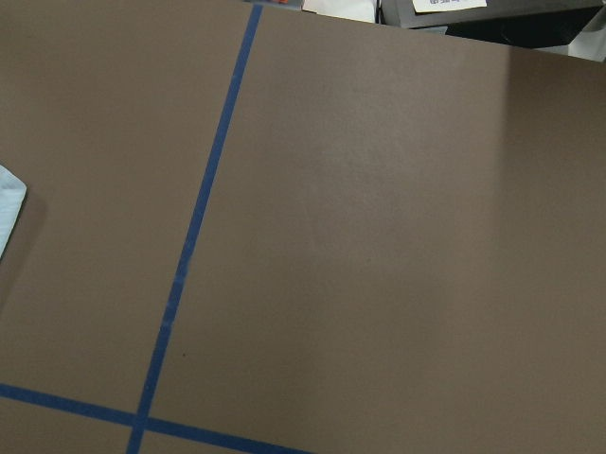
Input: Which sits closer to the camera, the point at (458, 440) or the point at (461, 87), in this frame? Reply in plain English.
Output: I'd say the point at (458, 440).
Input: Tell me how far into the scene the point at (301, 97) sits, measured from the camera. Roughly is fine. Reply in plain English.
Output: Approximately 42 cm.
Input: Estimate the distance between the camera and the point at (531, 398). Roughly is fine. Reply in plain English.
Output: Approximately 35 cm.
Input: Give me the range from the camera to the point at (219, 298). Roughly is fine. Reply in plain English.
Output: About 37 cm.
